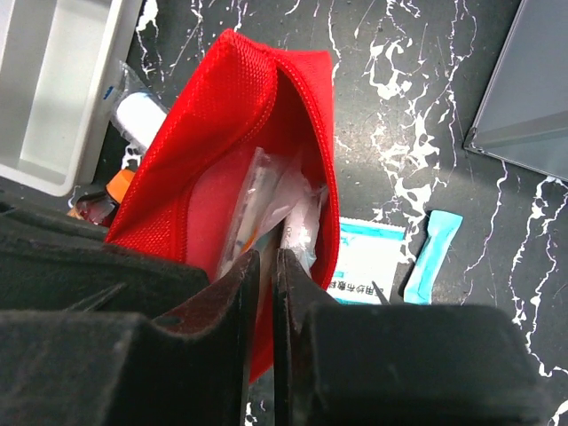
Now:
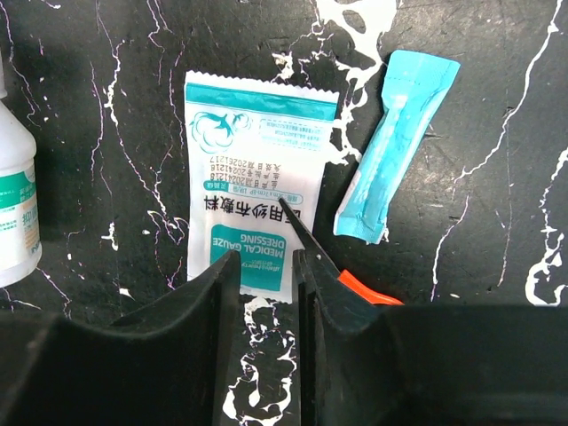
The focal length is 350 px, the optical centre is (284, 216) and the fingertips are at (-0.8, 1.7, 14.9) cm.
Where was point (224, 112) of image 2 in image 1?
[346, 235]
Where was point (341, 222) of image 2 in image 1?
[407, 294]
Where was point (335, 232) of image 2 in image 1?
[404, 300]
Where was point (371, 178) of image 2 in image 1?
[422, 271]
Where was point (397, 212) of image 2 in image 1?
[436, 289]
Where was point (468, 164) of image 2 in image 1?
[470, 263]
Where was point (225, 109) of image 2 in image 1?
[347, 234]
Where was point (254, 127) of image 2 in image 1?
[361, 243]
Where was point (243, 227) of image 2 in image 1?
[350, 299]
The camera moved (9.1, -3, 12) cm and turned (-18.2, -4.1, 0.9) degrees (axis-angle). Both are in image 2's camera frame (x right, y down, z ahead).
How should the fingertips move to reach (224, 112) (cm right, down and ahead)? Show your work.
Same point in image 1: (346, 235)
Lens distortion: small
Without the rotation = (346, 235) rotated by (18.2, 4.1, -0.9) degrees = (374, 120)
Shift in x = 374 - 224 = 150 px
Pixels from centre = 374 - 284 = 90 px
Depth = (focal length * move right - pixels from centre * move ahead) / shift = (350 * 9.1 - 90 * 12) / 150 = (3185 - 1080) / 150 = 2105 / 150 = 14.0 cm
Right of the camera = (x - centre x) * depth / focal length = (224 - 284) * 14.0 / 350 = -2.4 cm
Down from the camera = (y - centre y) * depth / focal length = (112 - 216) * 14.0 / 350 = -4.2 cm
From the fingertips = (right, down, depth) - fingertips = (-2.4, -4.2, 14.0) - (-0.8, 1.7, 14.9) = (-1.6, -5.9, -0.9) cm
Between the fingers? no
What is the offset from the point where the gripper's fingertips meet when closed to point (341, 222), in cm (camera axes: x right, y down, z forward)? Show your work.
Same point in image 1: (407, 294)
Lens distortion: small
Without the rotation = (407, 294) rotated by (18.2, 4.1, -0.9) degrees = (434, 180)
Shift in x = 434 - 341 = 93 px
Pixels from centre = 434 - 284 = 150 px
Depth = (focal length * move right - pixels from centre * move ahead) / shift = (350 * 9.1 - 150 * 12) / 93 = (3185 - 1800) / 93 = 1385 / 93 = 14.9 cm
Right of the camera = (x - centre x) * depth / focal length = (341 - 284) * 14.9 / 350 = 2.4 cm
Down from the camera = (y - centre y) * depth / focal length = (222 - 216) * 14.9 / 350 = 0.3 cm
From the fingertips = (right, down, depth) - fingertips = (2.4, 0.3, 14.9) - (-0.8, 1.7, 14.9) = (3.2, -1.4, 0.0) cm
Between the fingers? maybe
